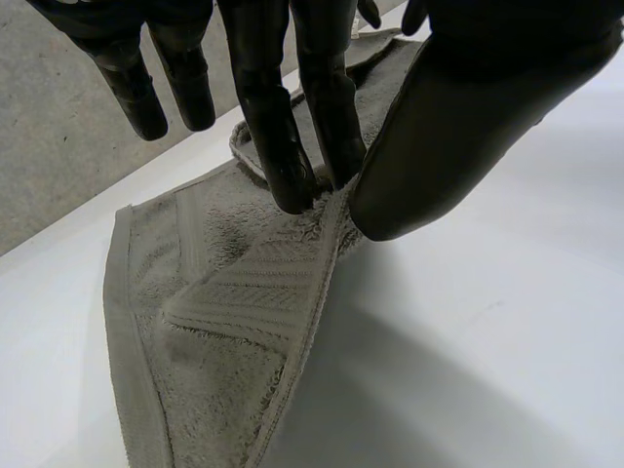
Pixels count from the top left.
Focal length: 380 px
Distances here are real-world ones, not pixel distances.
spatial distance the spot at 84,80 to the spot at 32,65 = 6.7 cm
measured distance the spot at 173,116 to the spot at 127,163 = 11.8 cm
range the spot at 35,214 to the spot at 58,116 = 16.3 cm
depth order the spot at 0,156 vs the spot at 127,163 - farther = The spot at 127,163
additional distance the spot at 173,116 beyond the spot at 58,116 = 9.4 cm
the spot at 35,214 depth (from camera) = 62.1 cm
